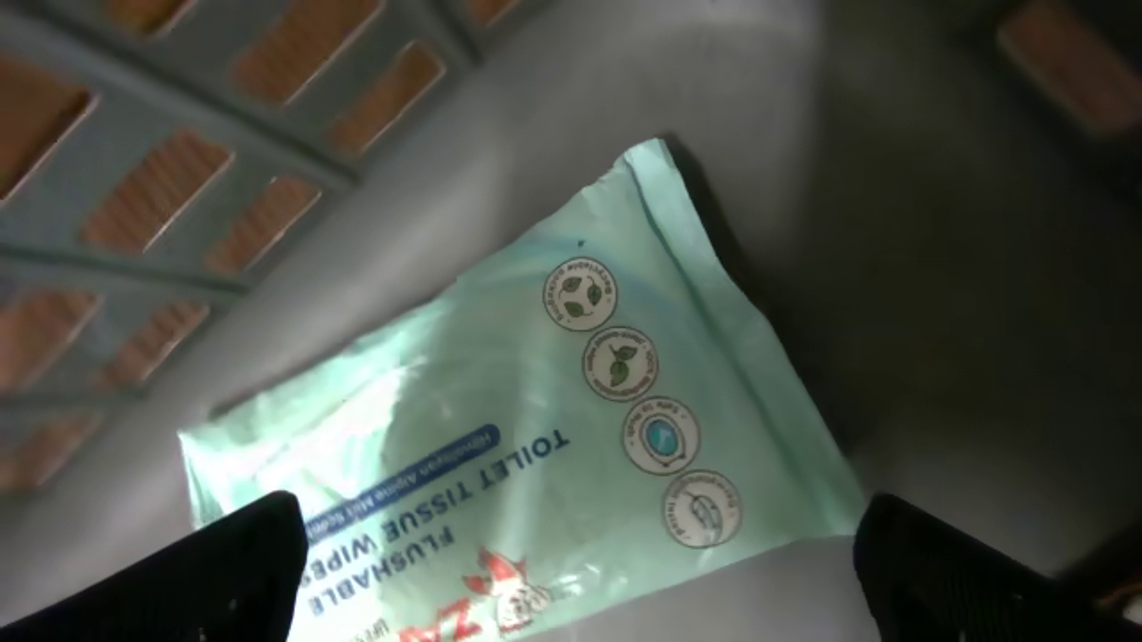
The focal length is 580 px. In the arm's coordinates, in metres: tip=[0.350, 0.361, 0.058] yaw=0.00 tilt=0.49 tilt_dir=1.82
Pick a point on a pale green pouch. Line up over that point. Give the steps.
Pale green pouch: pixel (557, 444)
Spot straight below the gripper: (579, 502)
Gap right in the picture ≈ -0.004 m
Gap up in the picture ≈ 0.011 m
Picture right, in the arm's axes = (cos(yaw), sin(yaw)) = (cos(0.00), sin(0.00)) = (1.000, 0.000)
Picture up, in the arm's axes = (-sin(yaw), cos(yaw)) = (0.000, 1.000)
Move = gap right × picture right + gap up × picture up = -0.004 × (1.000, 0.000) + 0.011 × (0.000, 1.000) = (-0.004, 0.011) m
Goal = tip + move = (0.350, 0.361) + (-0.004, 0.011) = (0.346, 0.372) m
Distance to move = √((-0.004)² + 0.011²) = 0.012 m
Lined up before moving (within 0.02 m)? 0.012 < 0.02, so yes
